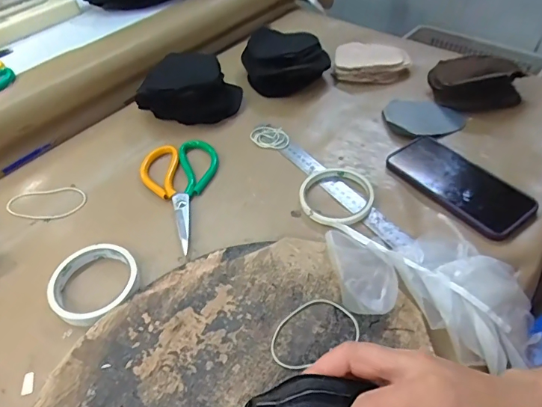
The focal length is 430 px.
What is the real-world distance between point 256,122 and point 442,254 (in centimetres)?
30.9

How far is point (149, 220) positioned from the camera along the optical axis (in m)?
0.514

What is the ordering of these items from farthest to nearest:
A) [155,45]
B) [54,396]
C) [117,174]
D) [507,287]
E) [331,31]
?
[331,31]
[155,45]
[117,174]
[507,287]
[54,396]

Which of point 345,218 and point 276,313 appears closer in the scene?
point 276,313

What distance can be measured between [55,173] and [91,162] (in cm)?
5.2

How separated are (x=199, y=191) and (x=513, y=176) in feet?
1.269

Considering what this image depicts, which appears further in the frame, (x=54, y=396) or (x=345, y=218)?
(x=345, y=218)

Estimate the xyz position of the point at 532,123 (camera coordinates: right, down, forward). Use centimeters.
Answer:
(34.7, -10.6, 56.7)

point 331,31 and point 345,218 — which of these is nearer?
point 345,218

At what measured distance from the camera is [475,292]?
40.0cm

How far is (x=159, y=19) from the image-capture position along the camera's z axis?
0.685m

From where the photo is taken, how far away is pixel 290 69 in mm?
644

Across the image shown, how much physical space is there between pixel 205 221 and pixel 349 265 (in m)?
0.181

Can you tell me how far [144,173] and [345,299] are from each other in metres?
0.295

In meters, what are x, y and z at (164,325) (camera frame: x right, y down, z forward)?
(-0.101, 0.115, 0.405)

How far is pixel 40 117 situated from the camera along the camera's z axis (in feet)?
1.947

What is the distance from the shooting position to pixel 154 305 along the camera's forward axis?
0.419m

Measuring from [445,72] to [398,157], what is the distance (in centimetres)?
17.2

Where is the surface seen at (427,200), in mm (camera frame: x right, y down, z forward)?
(183, -4, 499)

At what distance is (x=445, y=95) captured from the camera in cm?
61.7

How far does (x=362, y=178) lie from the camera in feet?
1.751

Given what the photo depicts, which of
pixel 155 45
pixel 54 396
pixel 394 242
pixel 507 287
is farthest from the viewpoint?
pixel 155 45

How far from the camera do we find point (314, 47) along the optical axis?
654 millimetres
